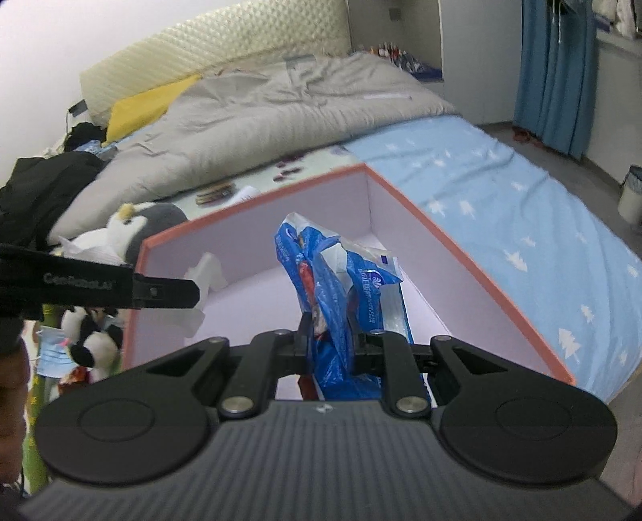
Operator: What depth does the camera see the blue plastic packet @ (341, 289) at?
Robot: 5.1 in
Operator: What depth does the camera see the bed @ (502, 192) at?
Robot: 18.7 in
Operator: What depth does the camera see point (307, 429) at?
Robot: 1.9 in
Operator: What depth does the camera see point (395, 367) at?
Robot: 2.8 in
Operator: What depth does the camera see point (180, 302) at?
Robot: 6.6 in
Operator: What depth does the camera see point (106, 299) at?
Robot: 4.0 in
